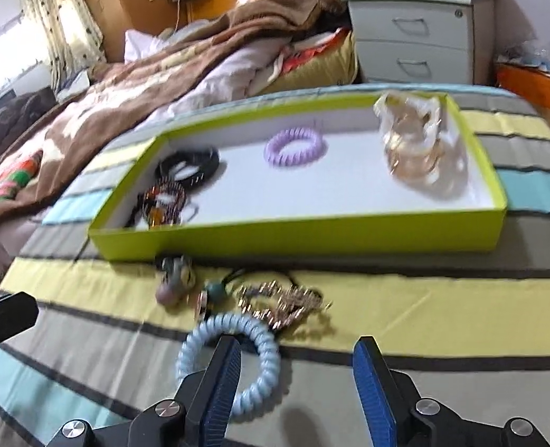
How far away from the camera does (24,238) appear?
1.569 feet

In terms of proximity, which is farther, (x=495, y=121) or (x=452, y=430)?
(x=495, y=121)

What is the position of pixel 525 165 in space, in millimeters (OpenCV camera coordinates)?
(195, -54, 198)

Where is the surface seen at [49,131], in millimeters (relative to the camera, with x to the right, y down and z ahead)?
(-867, -383, 998)

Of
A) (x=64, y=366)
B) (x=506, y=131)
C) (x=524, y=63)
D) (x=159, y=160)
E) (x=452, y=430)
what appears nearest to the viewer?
(x=452, y=430)

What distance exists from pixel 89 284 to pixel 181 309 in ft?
0.33

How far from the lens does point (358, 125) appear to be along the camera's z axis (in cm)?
27.4

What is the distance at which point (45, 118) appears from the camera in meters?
1.47

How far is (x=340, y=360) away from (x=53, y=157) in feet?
3.05

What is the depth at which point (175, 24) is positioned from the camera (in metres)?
1.89

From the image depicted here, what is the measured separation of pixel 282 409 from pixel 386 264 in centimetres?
9.4

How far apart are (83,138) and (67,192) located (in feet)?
1.27

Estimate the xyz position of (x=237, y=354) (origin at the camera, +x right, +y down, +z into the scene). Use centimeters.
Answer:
(-1.4, 4.7, 11.0)

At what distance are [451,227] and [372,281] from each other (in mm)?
51

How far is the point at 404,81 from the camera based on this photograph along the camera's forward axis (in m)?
0.91

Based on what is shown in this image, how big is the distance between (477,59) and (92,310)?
1.06 metres

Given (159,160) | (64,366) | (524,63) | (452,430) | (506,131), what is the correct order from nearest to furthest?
(452,430) → (64,366) → (506,131) → (159,160) → (524,63)

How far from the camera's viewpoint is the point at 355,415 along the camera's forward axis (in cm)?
11.7

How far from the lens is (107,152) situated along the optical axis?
0.44 meters

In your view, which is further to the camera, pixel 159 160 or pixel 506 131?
pixel 159 160

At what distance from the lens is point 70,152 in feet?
2.14

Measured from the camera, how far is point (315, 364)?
0.14 metres
